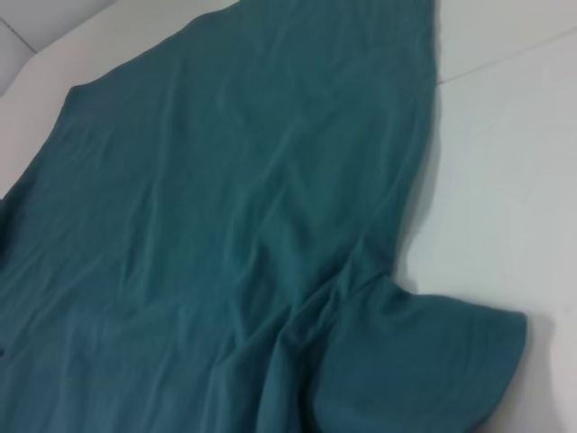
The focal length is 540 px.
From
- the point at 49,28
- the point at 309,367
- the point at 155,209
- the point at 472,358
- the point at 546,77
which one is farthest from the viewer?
the point at 49,28

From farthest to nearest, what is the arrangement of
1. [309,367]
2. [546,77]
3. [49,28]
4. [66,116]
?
[49,28] → [66,116] → [546,77] → [309,367]

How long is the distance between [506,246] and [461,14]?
0.667 feet

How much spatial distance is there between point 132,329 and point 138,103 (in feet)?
1.092

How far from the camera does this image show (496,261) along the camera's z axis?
0.251 m

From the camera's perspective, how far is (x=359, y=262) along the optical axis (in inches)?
11.40

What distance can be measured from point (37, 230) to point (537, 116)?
1.565 feet

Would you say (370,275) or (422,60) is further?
(422,60)

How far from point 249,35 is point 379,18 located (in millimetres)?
170

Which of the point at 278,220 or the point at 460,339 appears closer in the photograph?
the point at 460,339

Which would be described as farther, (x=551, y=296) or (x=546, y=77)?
(x=546, y=77)

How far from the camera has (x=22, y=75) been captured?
105.9 centimetres

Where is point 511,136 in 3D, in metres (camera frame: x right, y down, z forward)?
(0.115, -0.043, 0.291)

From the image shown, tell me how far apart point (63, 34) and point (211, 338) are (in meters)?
0.946

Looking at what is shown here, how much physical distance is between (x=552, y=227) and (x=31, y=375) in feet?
1.180

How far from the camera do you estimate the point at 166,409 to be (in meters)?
0.305

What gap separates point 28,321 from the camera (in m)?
0.454

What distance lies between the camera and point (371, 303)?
10.59 inches

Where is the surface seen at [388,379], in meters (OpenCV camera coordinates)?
(0.041, 0.070, 0.240)

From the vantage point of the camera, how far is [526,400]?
20.9 cm

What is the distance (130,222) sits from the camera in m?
0.463

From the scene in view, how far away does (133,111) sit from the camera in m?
0.613

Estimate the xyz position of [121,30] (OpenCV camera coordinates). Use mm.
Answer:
(-269, -294, 860)
